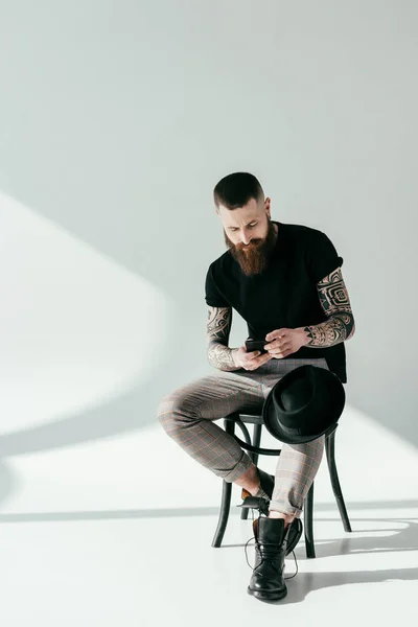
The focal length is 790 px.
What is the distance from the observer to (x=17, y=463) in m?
3.99

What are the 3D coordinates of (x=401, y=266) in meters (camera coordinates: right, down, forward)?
(1.01, -0.24, 4.13)

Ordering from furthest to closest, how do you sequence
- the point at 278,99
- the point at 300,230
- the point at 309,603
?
the point at 278,99 → the point at 300,230 → the point at 309,603

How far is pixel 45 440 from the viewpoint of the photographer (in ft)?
13.7

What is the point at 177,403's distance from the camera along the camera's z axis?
267cm

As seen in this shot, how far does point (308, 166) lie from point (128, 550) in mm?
2271

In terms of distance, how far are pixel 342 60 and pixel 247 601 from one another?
9.60ft

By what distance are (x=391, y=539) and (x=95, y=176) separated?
2.46 metres

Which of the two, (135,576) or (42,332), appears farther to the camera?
(42,332)

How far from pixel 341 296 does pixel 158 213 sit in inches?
68.0

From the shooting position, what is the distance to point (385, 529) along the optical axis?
3.03 m

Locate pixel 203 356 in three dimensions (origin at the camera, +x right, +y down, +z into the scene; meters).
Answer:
(-0.03, 0.23, 4.23)

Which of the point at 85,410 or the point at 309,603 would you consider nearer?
the point at 309,603

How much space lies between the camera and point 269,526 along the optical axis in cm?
241

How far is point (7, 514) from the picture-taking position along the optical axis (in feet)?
10.6

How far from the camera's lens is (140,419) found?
13.8 ft

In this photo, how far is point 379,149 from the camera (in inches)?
163

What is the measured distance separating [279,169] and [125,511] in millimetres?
1954

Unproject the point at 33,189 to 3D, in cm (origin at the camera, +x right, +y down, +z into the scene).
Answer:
(-96, -68, 429)

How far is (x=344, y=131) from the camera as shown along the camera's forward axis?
4.15 m

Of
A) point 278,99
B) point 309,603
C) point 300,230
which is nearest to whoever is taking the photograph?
point 309,603

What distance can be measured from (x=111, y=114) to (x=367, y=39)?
1.42 metres
